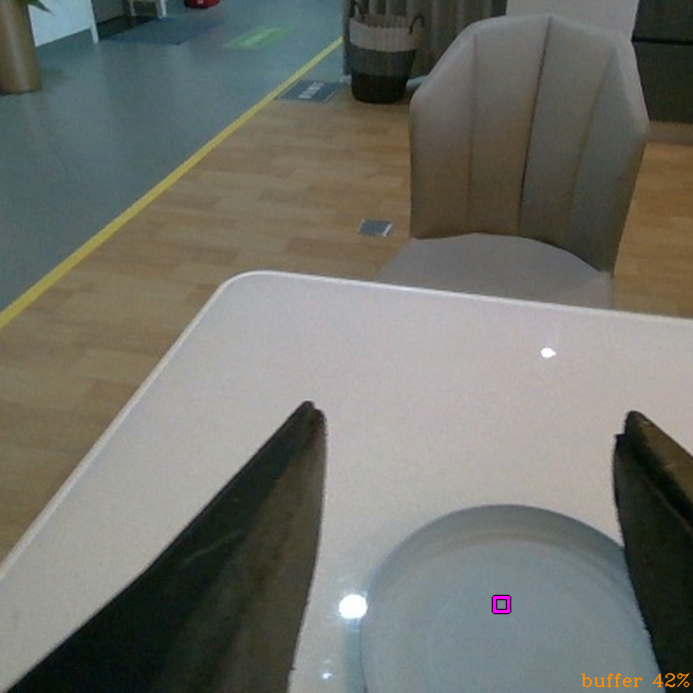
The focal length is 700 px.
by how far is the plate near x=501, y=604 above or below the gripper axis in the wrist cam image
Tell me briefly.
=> Roughly 13.7 inches down.
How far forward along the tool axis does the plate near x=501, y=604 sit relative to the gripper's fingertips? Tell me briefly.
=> About 8.5 inches.
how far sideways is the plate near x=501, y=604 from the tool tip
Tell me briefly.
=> Roughly 2.2 inches to the right for the plate near x=501, y=604.
